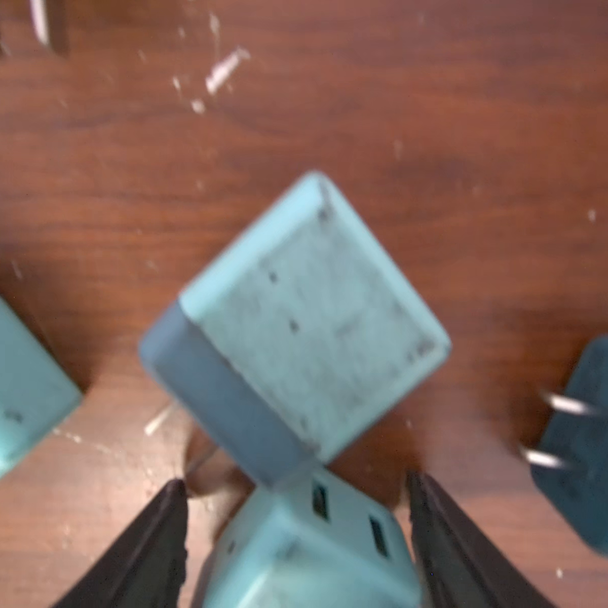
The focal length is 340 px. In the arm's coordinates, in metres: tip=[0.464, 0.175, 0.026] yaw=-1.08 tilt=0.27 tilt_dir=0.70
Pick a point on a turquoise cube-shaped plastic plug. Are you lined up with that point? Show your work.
Turquoise cube-shaped plastic plug: pixel (311, 547)
Where the gripper would land: (298, 503)
Offset right in the picture: about 0.003 m
Offset up in the picture: about 0.012 m, after correcting for the viewing angle (in raw pixels, the point is below the landing spot)
Picture right, in the arm's axes = (cos(yaw), sin(yaw)) = (cos(-1.08), sin(-1.08)) = (0.471, -0.882)
Picture up, in the arm's axes = (-sin(yaw), cos(yaw)) = (0.882, 0.471)
Move = offset right * picture right + offset up * picture up = 0.003 * (0.471, -0.882) + 0.012 * (0.882, 0.471) = (0.012, 0.003) m
Goal = tip + move = (0.464, 0.175) + (0.012, 0.003) = (0.476, 0.178) m
Length of the move = sqrt(0.012^2 + 0.003^2) = 0.012 m
Lined up (within 0.02 m)? 0.012 < 0.02, so yes
